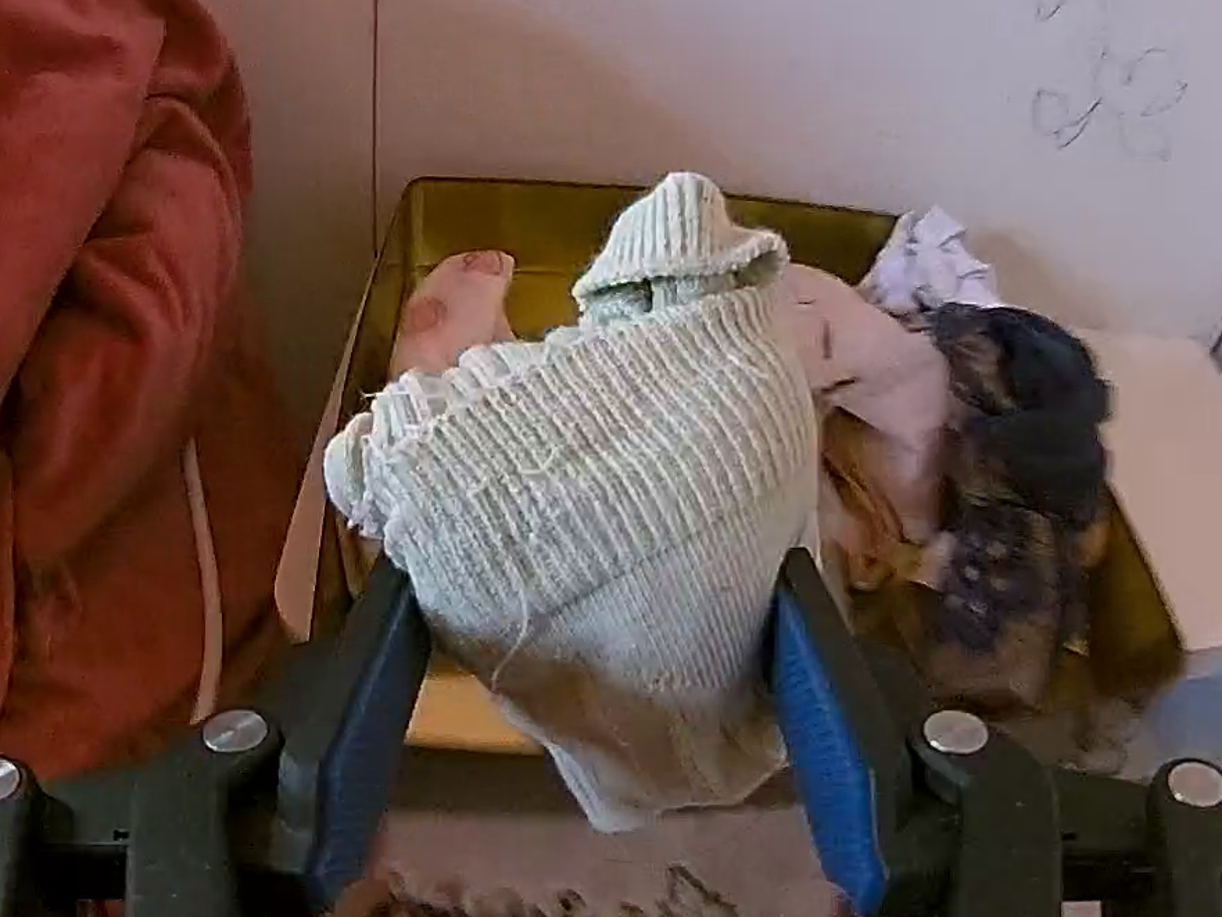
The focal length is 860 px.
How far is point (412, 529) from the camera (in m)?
0.101
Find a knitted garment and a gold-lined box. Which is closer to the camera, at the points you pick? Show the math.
Knitted garment: at (611, 465), depth ≈ 10.0 cm
Gold-lined box: at (457, 217), depth ≈ 40.7 cm
Depths: 10.0 < 40.7
Closer to the camera: knitted garment
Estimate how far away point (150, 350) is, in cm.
25.6
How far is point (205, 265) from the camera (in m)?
0.290
